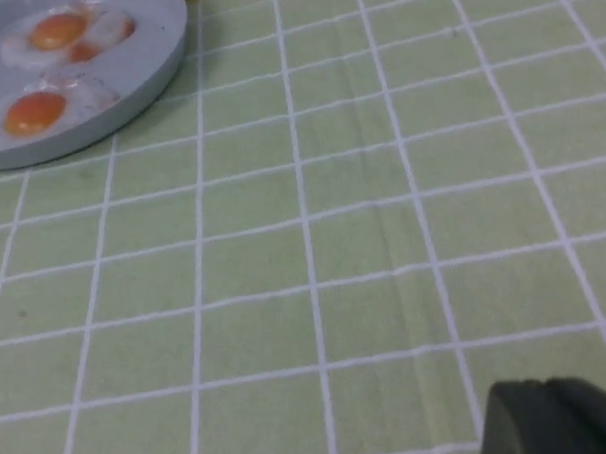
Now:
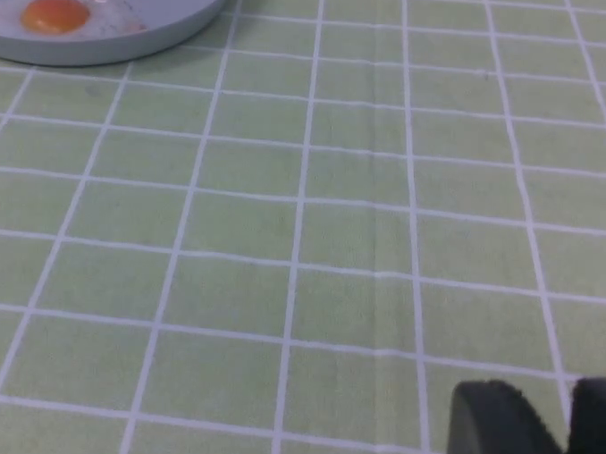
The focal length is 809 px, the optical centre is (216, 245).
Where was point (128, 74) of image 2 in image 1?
[114, 147]
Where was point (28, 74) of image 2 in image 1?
[24, 177]
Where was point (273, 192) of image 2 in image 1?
[275, 219]
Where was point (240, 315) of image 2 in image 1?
[272, 352]
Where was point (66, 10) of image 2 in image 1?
[43, 105]
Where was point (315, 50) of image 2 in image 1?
[282, 63]
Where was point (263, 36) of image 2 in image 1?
[231, 66]
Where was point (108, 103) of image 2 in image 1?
[103, 181]
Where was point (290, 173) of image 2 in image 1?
[287, 196]
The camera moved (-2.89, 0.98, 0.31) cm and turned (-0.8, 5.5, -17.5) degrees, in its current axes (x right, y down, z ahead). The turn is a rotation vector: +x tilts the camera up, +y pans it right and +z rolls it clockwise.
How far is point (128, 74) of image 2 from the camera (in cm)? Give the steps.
In image 1: (114, 147)
Lens distortion: small
With the camera's turn undone = (114, 147) rotated by (0.8, -5.5, 17.5) degrees = (72, 96)
Shift in x = 72 - 128 = -56 px
Pixels from centre = 72 - 216 = -144 px
Depth = (focal length * move right - pixels from centre * move ahead) / shift = (809 * (-2.89) - (-144) * 0.31) / (-56) = (-2338.01 - (-44.64)) / (-56) = -2293.37 / (-56) = 41.0 cm
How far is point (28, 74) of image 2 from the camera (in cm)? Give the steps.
In image 1: (24, 177)
Lens distortion: small
With the camera's turn undone = (24, 177) rotated by (0.8, -5.5, 17.5) degrees = (-27, 96)
Shift in x = -27 - 28 = -55 px
Pixels from centre = -27 - 216 = -243 px
Depth = (focal length * move right - pixels from centre * move ahead) / shift = (809 * (-2.89) - (-243) * 0.31) / (-55) = (-2338.01 - (-75.33)) / (-55) = -2262.68 / (-55) = 41.1 cm
